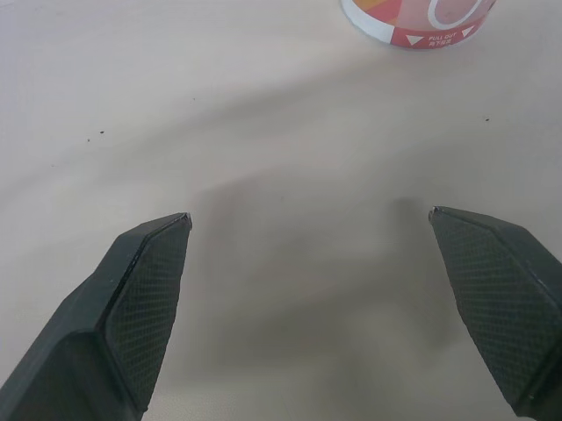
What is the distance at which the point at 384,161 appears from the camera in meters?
0.12

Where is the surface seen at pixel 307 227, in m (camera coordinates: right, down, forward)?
(0.008, 0.006, 0.111)

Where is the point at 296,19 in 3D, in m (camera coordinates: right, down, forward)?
(0.006, -0.084, 0.151)

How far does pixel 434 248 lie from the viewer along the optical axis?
105 mm

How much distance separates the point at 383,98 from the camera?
130 mm

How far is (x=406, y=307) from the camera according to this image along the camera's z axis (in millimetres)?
97

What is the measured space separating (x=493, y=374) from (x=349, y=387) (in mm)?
33

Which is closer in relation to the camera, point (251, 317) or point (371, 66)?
point (251, 317)

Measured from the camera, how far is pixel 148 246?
2.80 inches

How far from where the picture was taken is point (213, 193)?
0.383 feet

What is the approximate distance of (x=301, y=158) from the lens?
122mm

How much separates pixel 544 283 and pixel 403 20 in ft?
0.39

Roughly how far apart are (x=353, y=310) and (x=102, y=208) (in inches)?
3.46

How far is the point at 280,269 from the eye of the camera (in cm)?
10.4

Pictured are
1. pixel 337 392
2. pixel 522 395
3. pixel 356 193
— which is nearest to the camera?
pixel 522 395

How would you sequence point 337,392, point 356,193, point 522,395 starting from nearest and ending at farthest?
point 522,395 < point 337,392 < point 356,193

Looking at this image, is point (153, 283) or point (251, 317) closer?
point (153, 283)

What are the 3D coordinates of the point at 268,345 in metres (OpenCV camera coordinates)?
(-0.004, 0.036, 0.091)

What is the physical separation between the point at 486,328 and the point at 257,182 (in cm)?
7.7

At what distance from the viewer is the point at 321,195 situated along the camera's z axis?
0.12 meters

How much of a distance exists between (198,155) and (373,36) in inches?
3.54

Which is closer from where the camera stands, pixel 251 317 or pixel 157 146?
pixel 251 317

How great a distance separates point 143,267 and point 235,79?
0.10 metres
